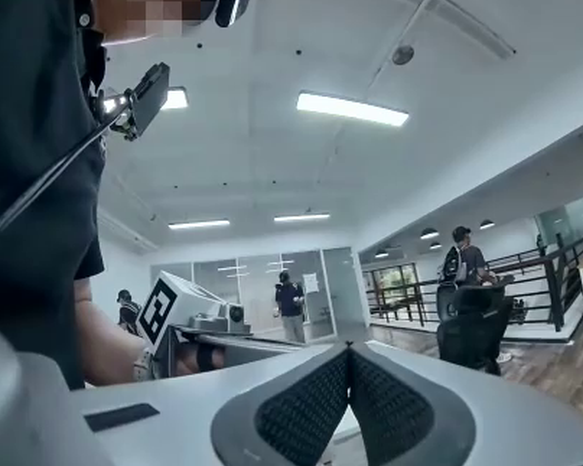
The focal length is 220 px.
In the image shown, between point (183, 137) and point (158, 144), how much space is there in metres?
0.48

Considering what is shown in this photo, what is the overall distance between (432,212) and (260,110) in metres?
3.09

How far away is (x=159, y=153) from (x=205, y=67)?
70.40 inches

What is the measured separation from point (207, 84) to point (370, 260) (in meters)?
4.86

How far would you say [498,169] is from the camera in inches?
71.37

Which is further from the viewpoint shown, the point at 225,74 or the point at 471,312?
the point at 225,74

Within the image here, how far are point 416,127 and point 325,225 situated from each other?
3.43 m

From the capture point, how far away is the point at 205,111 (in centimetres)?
274.6

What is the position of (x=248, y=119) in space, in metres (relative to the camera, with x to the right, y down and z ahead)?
(-0.636, -1.564, 2.921)

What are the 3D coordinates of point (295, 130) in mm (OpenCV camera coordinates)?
(9, -1526, 3149)

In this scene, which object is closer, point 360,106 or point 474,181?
point 360,106

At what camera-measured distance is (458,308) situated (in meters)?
0.76

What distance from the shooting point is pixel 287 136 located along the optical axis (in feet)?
10.70

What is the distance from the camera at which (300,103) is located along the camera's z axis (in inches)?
71.33

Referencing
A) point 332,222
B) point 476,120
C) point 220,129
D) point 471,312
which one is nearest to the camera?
point 471,312

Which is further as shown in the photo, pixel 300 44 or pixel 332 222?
pixel 332 222

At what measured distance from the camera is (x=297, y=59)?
6.907 feet

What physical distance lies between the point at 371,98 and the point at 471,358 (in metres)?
3.04

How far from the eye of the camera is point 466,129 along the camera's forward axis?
222.9 centimetres

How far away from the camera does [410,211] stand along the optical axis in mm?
3770

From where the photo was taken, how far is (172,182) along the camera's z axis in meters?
4.15

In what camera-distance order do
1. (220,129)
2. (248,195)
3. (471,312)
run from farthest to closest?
1. (248,195)
2. (220,129)
3. (471,312)

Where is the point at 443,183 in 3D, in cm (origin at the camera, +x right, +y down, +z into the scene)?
(232.6, -80.3, 282.6)
